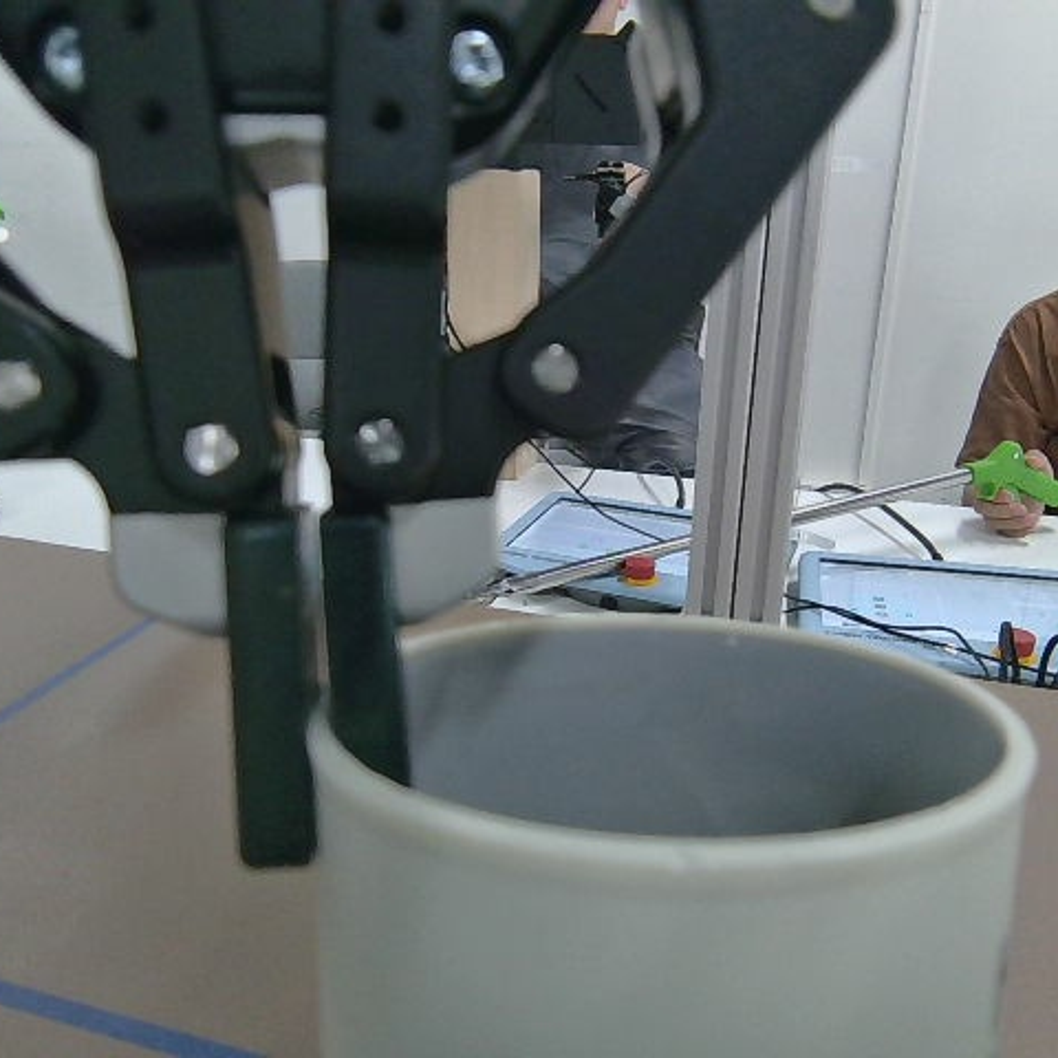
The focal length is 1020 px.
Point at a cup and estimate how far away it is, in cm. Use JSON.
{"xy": [638, 920], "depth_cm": 8.9}
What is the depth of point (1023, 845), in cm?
50.4
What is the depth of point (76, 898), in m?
0.450
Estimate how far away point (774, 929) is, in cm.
9.1
